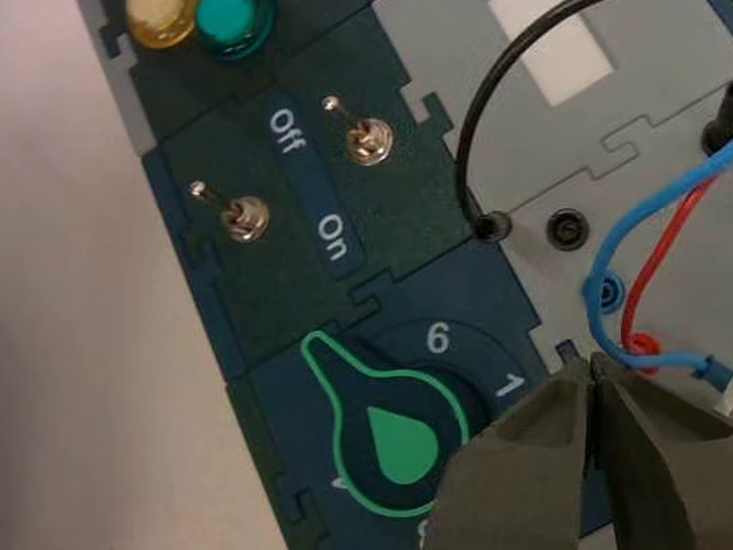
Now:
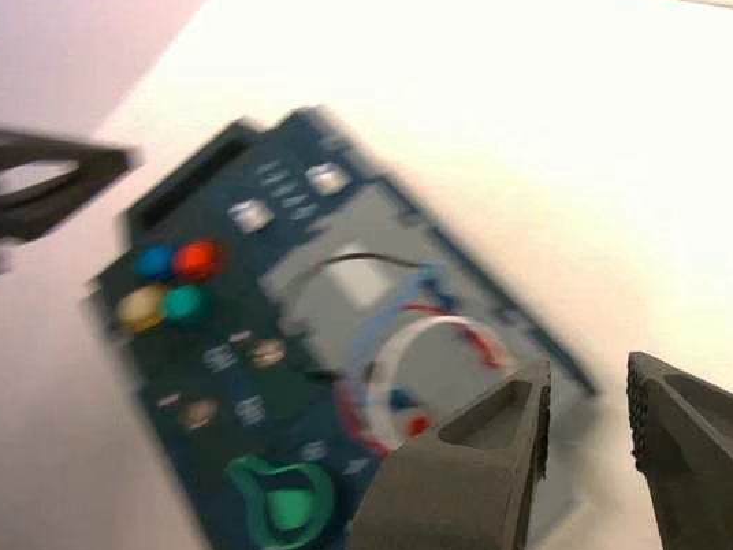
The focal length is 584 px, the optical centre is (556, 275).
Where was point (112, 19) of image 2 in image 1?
out of view
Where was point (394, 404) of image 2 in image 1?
[595, 292]
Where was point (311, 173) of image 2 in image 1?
out of view
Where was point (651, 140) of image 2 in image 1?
out of view
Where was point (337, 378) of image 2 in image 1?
[494, 223]
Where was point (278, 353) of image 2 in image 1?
[393, 147]
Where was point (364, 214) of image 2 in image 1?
out of view
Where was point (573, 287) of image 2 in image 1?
out of view
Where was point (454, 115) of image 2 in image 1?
out of view
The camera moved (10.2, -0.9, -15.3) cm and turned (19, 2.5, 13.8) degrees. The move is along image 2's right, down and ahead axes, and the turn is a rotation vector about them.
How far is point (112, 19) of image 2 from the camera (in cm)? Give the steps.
Match in image 1: out of view, so can't triangulate
Depth ≈ 62.3 cm
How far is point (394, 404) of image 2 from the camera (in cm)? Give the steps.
Match in image 1: (595, 292)
Lens distortion: small
Corrected for the turn = (595, 292) rotated by (-19, -2.5, -13.8) degrees = (599, 485)
Disparity in x = 599 - 394 = 205 px
Pixels from centre = 599 - 556 = 43 px
Depth = (focal length * move right - pixels from centre * move ahead) / disparity = (584 * 10.2 - 43 * (-15.3)) / 205 = (5956.8 - (-657.9)) / 205 = 6614.7 / 205 = 32.3 cm
